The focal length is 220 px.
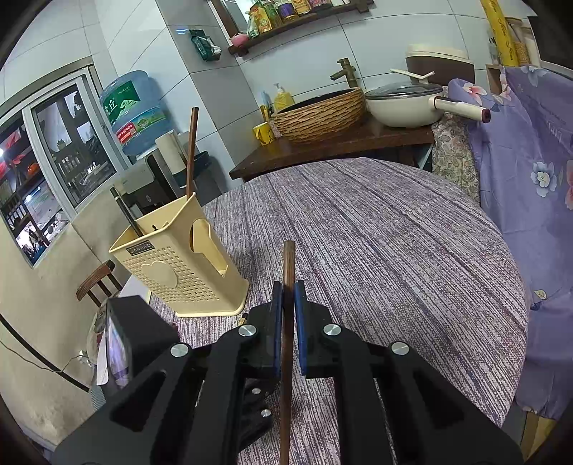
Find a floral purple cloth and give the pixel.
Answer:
(519,161)

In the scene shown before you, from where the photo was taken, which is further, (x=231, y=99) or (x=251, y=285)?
(x=231, y=99)

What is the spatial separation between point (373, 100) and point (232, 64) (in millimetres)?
794

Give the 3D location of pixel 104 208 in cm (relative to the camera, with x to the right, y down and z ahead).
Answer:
(-86.3, -10.8, 76.9)

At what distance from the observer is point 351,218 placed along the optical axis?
33.9 cm

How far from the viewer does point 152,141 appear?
762 millimetres

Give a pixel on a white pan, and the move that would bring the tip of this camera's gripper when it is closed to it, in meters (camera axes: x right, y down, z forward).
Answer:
(404, 104), offset (0.329, -0.394, 0.351)

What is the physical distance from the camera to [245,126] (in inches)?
38.50

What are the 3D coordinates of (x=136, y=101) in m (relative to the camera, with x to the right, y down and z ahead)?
(-0.616, -0.532, 0.629)

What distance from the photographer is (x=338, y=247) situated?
30.0 centimetres

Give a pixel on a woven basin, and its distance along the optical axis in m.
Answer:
(321,114), 0.633 m

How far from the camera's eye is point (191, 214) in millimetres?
219

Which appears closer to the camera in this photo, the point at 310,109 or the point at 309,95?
the point at 310,109

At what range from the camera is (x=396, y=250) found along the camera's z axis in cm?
25.5

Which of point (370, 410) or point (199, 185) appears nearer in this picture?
point (370, 410)

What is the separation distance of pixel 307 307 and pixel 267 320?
0.065 ft

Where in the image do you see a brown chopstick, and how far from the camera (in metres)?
(288,264), 0.128 metres

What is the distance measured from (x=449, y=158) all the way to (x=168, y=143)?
959mm

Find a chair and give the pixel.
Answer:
[94, 280]

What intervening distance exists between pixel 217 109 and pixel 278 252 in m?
0.789

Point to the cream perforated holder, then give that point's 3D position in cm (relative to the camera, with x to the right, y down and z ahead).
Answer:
(178, 264), at (-11.7, 3.6, 21.6)

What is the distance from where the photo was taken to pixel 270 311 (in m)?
0.094

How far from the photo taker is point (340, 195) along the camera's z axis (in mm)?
403
